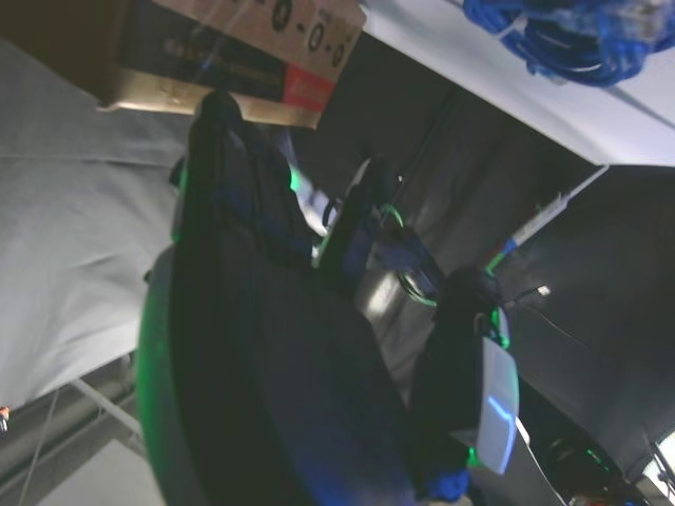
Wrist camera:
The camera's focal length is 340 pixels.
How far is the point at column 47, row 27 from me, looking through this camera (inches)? 6.0 in.
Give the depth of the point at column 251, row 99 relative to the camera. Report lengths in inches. 10.2 in.
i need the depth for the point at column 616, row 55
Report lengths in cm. 11.6 cm.
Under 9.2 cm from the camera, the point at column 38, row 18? No.
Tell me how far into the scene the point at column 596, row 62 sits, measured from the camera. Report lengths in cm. 13.7 cm.
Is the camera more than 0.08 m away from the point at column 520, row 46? Yes.
